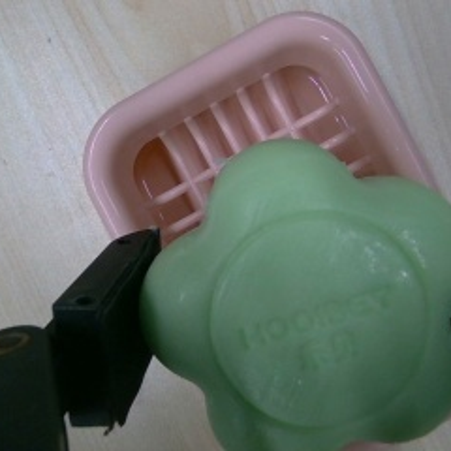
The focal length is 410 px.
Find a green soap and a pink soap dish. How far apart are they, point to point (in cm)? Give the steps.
Green soap: pixel (299, 295), depth ≈ 6.8 cm
Pink soap dish: pixel (286, 83), depth ≈ 13.0 cm
Gap in the image plane ≈ 5.7 cm
Depth gap = 13.0 − 6.8 = 6.2 cm
Total distance = √(gap in the image plane² + depth gap²) = √(5.7² + 6.2²) = 8.4 cm
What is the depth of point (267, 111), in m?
0.126
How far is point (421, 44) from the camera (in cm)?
13.6
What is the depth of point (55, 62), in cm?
14.1
